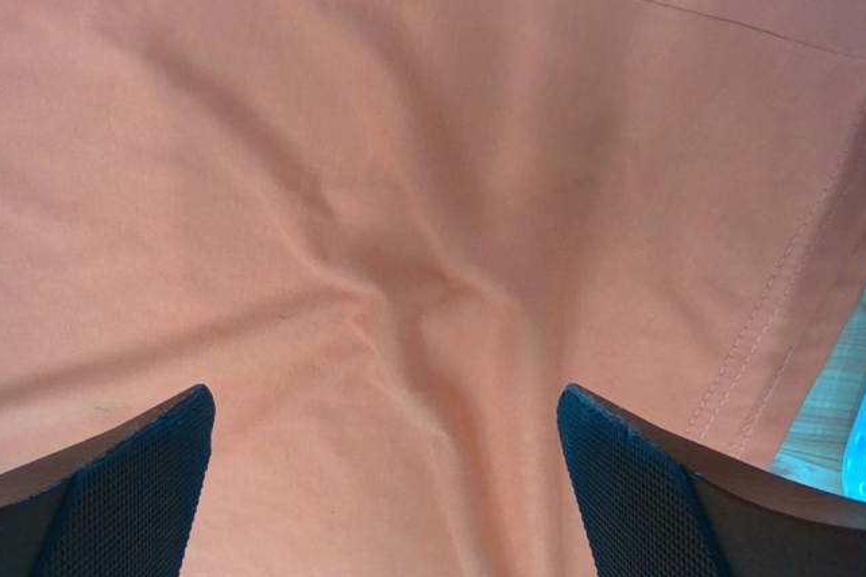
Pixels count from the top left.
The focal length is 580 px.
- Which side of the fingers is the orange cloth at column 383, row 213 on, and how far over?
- The lateral move that lines the hand up with the orange cloth at column 383, row 213 is 0.2 cm left.
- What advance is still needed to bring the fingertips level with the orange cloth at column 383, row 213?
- The approach-axis offset between the TCP and the orange cloth at column 383, row 213 is 8.3 cm.
